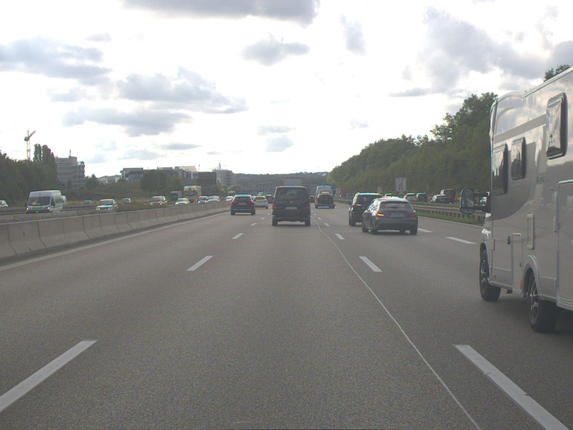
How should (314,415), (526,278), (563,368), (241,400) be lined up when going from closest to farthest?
(314,415) < (241,400) < (563,368) < (526,278)

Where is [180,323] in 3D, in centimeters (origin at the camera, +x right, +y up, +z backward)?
(-124, -126, -1430)

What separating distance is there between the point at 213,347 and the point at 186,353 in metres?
0.50

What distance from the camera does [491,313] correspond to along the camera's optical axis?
1572 cm

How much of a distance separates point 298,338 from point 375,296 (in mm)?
5628

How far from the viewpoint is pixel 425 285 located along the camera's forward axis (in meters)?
20.4

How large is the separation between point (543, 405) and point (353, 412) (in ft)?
4.83

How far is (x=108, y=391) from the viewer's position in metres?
9.49

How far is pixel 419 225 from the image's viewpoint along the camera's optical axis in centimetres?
4595

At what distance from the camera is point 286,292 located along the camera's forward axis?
18810 mm

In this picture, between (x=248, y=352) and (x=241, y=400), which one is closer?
(x=241, y=400)

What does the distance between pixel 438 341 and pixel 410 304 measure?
13.7 ft

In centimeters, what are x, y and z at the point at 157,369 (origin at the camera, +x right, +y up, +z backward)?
(-112, -133, -1070)

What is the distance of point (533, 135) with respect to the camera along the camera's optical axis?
14005 mm

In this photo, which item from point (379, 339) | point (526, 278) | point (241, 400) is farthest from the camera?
point (526, 278)

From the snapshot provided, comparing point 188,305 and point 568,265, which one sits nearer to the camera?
point 568,265

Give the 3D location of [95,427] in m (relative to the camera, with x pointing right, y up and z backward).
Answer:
(-1.24, -1.37, -7.98)

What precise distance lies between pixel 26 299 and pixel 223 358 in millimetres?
7029

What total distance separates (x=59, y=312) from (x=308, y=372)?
6.18 m

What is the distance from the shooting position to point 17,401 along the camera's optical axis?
29.6 feet

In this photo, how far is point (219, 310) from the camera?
52.2 ft

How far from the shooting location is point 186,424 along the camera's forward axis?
818 centimetres
